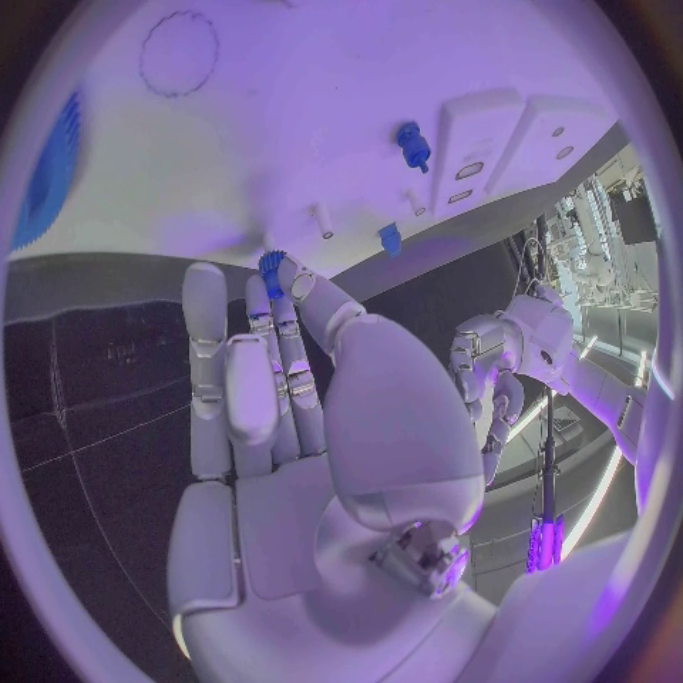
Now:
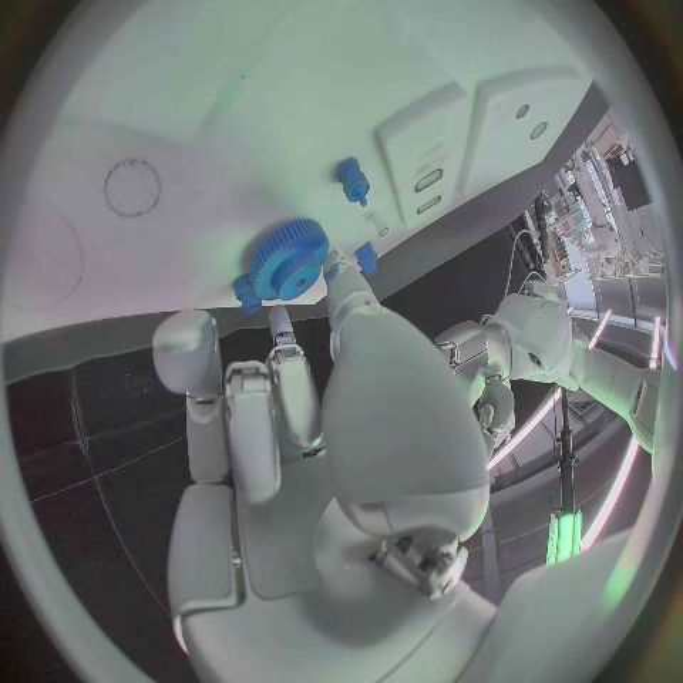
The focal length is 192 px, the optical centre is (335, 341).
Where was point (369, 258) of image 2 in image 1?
[393, 239]
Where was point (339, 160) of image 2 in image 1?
[403, 121]
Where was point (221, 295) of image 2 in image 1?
[234, 250]
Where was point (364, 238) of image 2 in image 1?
[394, 217]
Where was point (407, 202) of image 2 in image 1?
[445, 188]
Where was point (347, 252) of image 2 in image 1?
[373, 229]
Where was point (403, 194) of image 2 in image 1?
[445, 178]
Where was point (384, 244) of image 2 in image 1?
[410, 227]
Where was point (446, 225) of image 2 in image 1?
[462, 223]
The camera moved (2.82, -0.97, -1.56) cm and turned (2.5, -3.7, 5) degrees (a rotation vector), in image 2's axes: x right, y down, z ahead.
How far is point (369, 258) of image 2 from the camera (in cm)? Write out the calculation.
Same point in image 1: (393, 239)
Lens distortion: too large to triangulate
Depth by eye ≈ 19.4 cm
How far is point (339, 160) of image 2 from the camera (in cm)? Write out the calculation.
Same point in image 1: (403, 121)
Lens distortion: too large to triangulate
Depth by eye ≈ 8.5 cm
